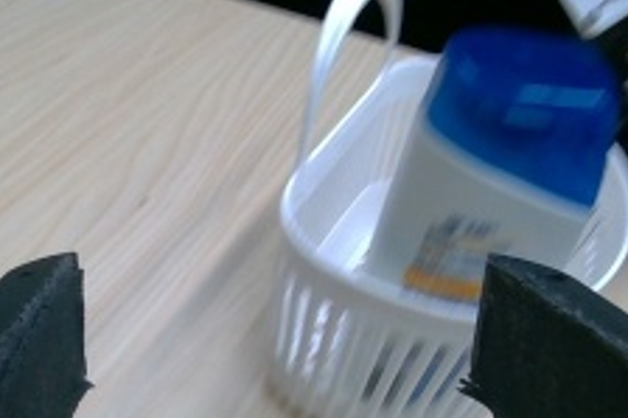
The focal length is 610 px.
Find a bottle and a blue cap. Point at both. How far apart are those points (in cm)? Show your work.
Bottle: pixel (497, 178), depth ≈ 16.1 cm
Blue cap: pixel (525, 91), depth ≈ 14.7 cm
Gap across the image ≈ 2.0 cm
Depth gap = 16.1 − 14.7 = 1.4 cm
Total distance = √(gap across the image² + depth gap²) = √(2.0² + 1.4²) = 2.4 cm
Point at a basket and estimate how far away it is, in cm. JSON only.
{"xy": [368, 368], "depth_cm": 21.5}
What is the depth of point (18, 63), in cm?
45.0
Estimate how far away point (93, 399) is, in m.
0.265
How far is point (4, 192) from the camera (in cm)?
35.2
